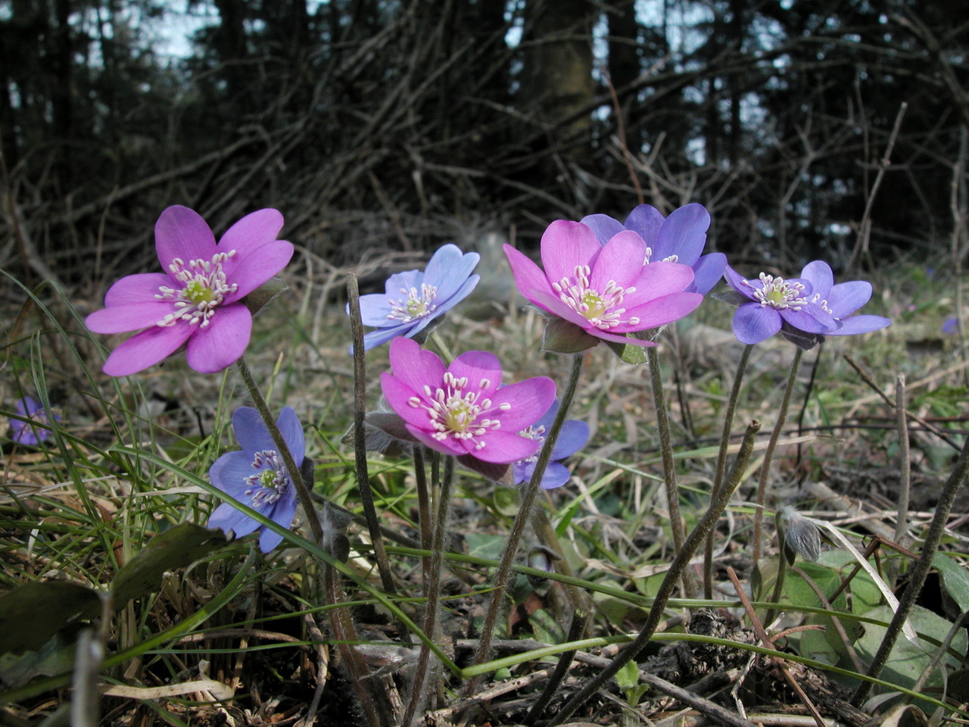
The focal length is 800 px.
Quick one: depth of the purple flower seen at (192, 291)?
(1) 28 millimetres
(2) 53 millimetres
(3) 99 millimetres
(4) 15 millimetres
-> (3) 99 millimetres
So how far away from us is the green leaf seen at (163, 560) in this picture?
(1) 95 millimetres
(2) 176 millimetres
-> (1) 95 millimetres
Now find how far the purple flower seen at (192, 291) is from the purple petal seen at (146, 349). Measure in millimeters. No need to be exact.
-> 10 millimetres.
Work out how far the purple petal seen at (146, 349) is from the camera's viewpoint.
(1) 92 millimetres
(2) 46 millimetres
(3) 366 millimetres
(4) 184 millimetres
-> (1) 92 millimetres
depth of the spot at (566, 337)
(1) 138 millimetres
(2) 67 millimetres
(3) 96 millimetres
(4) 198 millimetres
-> (3) 96 millimetres
